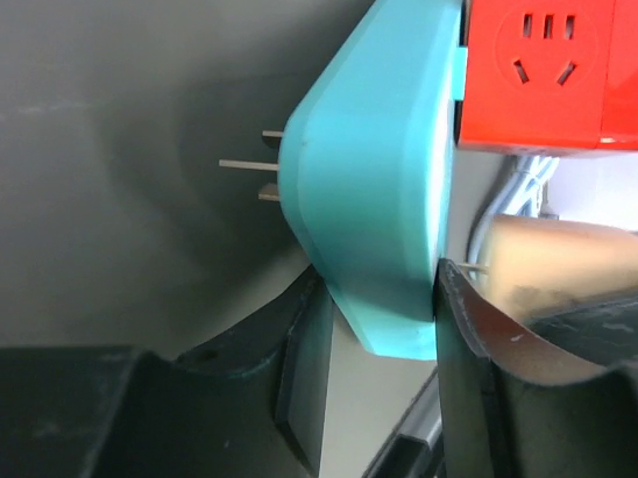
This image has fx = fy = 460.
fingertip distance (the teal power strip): 2.5 inches
